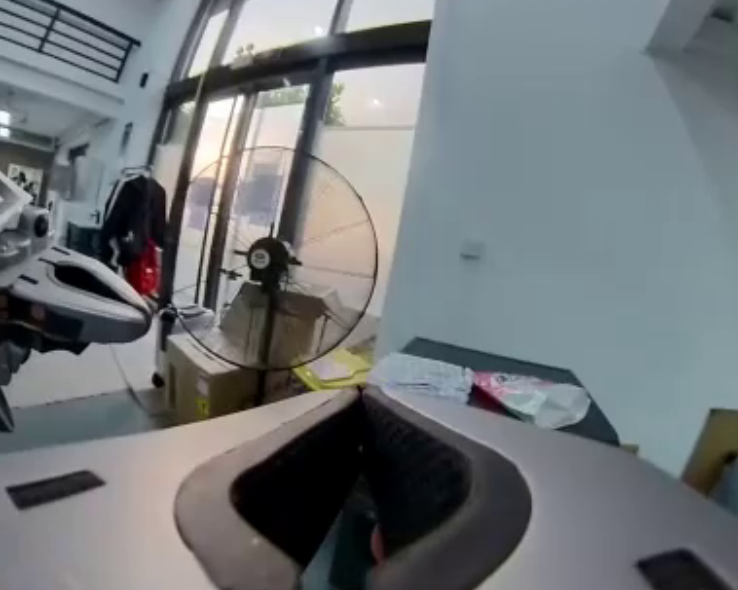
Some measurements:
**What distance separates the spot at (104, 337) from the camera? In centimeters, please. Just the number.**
16.7

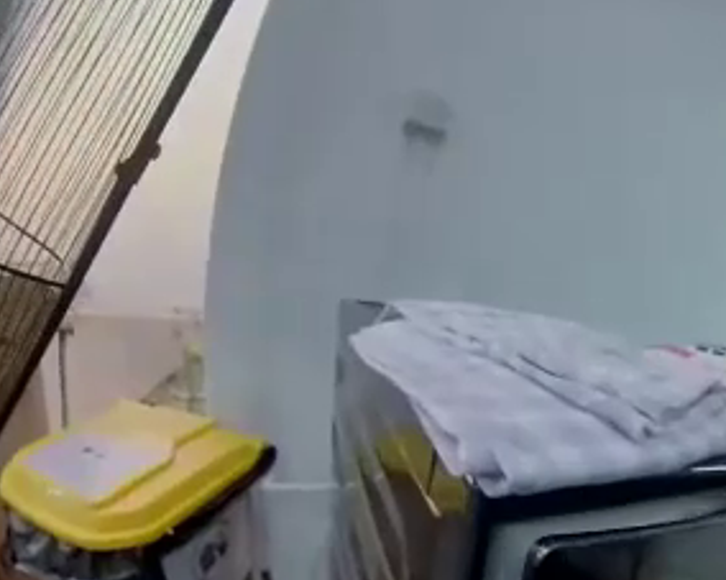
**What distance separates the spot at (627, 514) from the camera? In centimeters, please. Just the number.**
7.5

